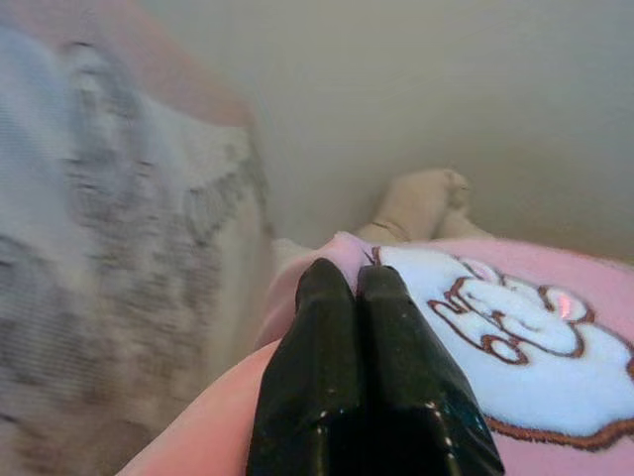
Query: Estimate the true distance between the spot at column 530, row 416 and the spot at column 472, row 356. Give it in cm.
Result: ~1.7 cm
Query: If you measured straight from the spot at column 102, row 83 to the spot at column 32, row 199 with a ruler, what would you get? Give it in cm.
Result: ~12.1 cm
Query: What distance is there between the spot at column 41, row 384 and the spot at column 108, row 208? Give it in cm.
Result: ~11.0 cm
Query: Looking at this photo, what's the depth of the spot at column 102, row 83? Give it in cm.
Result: ~25.8 cm
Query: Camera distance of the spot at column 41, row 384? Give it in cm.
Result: ~15.8 cm
